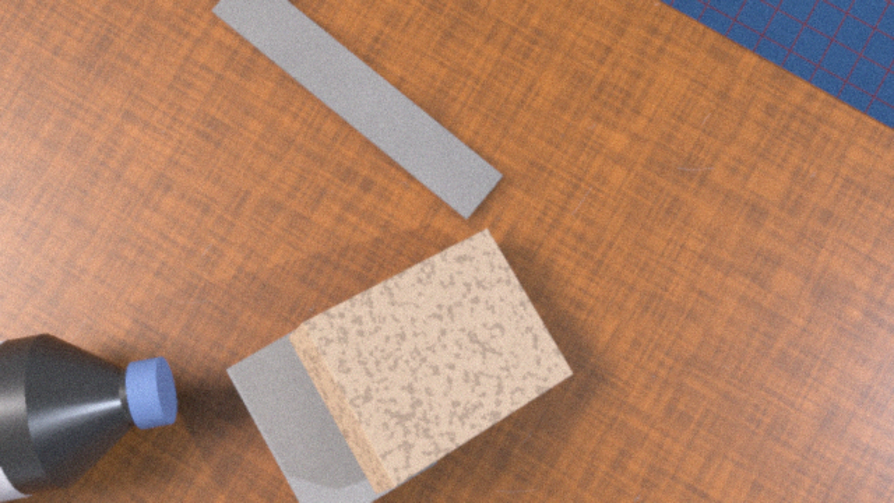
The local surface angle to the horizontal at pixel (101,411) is 37 deg.
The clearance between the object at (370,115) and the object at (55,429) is 14 cm.
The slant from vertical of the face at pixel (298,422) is 90 deg.
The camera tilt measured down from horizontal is 83 deg.
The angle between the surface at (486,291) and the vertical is 64 deg.
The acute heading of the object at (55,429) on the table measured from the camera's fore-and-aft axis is 78 deg.
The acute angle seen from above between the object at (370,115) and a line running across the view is 40 deg.
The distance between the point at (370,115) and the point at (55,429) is 20 cm.
